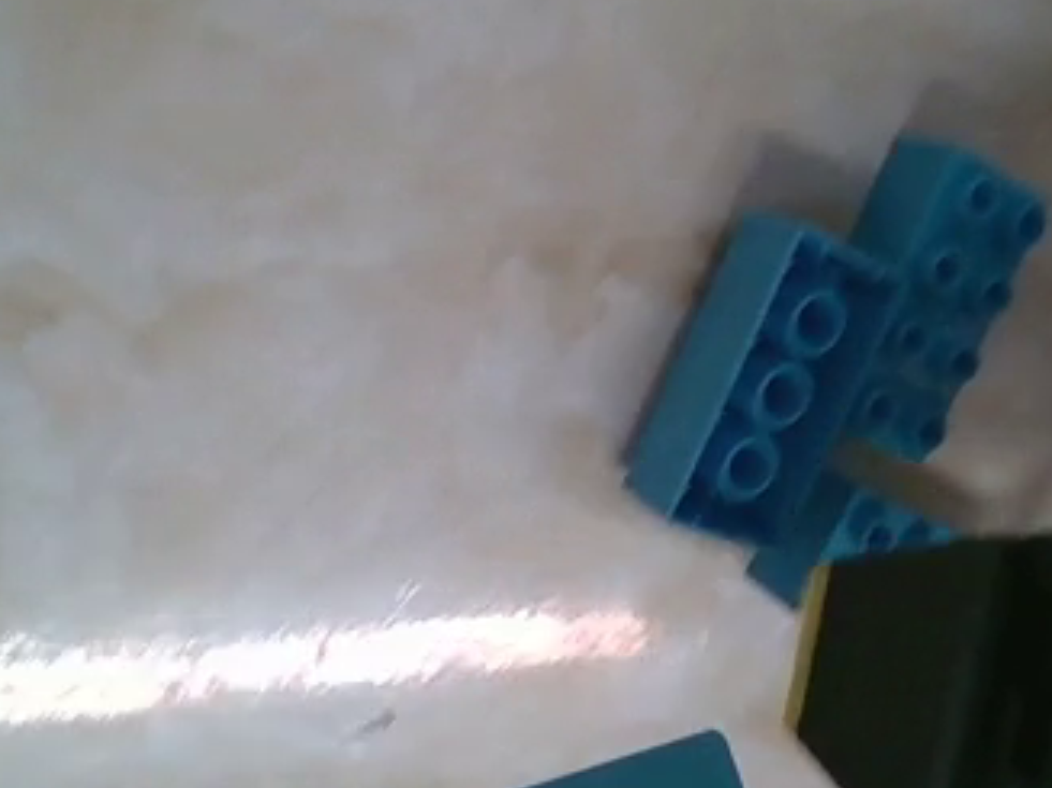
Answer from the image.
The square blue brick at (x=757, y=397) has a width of 3.8 cm.
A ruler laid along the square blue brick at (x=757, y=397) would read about 6.3 cm.
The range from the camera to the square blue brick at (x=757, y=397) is 25.1 cm.
